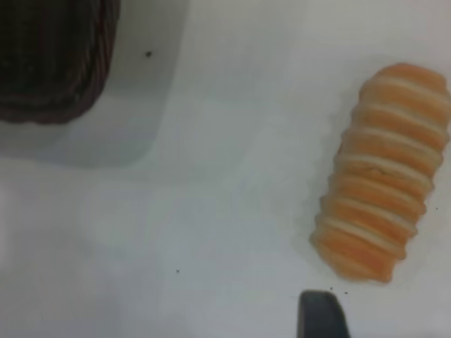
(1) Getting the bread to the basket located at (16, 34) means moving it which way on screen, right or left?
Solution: Left
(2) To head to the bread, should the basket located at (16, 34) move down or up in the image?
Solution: Down
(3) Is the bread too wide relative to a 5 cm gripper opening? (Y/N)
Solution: Y
